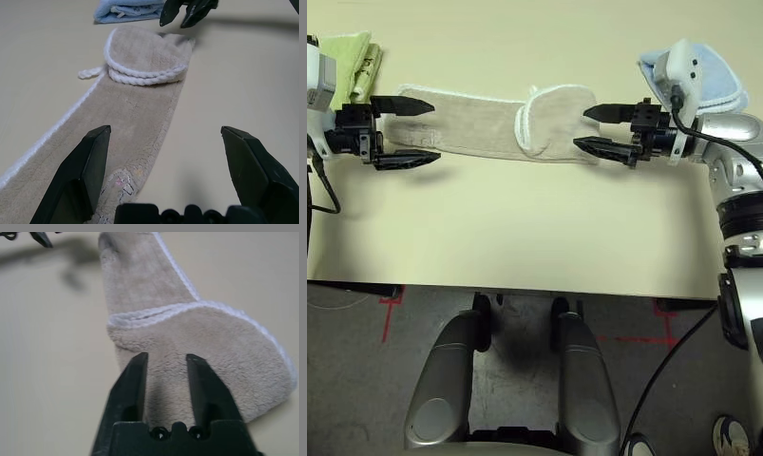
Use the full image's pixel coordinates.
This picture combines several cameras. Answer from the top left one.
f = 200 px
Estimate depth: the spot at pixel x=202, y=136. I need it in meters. Approx. 0.207 meters
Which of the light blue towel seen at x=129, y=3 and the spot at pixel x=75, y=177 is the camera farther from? The light blue towel seen at x=129, y=3
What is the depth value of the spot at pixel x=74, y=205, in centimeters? Approx. 7.7 centimeters
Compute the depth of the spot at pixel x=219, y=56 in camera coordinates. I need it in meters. Approx. 0.321 meters
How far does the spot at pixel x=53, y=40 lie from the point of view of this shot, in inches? Approx. 16.6 inches
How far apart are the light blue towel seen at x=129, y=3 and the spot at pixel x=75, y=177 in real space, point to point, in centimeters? Approx. 45.4 centimeters
